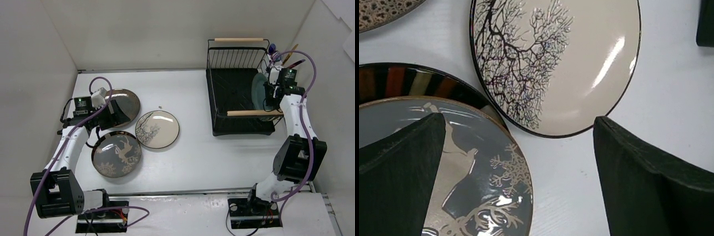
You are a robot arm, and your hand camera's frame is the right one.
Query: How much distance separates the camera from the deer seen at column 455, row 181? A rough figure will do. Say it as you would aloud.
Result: Twenty-six centimetres
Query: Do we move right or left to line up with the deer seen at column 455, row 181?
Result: Left
